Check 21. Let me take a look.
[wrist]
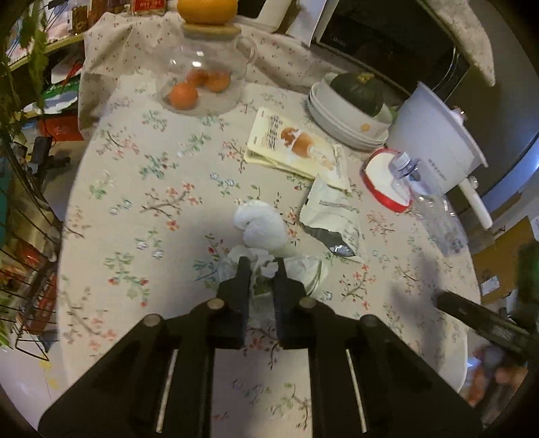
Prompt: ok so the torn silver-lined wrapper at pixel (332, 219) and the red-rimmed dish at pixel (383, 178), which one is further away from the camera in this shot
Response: The red-rimmed dish.

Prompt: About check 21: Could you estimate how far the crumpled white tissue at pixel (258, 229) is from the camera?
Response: 17.2 cm.

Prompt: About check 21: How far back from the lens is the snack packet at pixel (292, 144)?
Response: 24.9 cm.

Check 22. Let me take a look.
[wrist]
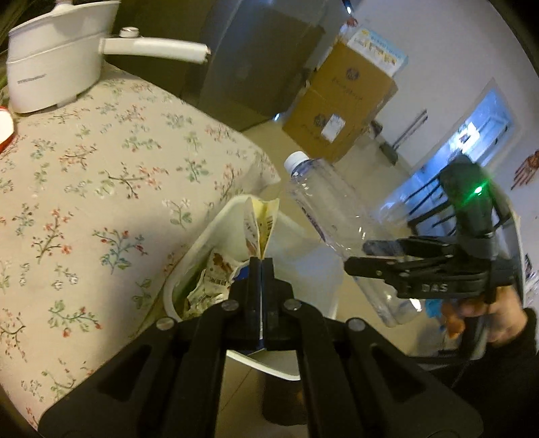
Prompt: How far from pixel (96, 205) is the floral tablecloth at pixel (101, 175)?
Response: 4.1 cm.

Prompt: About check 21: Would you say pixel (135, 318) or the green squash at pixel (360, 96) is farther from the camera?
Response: The green squash at pixel (360, 96).

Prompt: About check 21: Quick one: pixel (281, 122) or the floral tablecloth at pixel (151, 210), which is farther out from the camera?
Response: Pixel (281, 122).

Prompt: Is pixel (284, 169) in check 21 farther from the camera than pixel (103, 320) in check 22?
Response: Yes.

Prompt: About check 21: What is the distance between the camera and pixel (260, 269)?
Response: 11.7 cm.

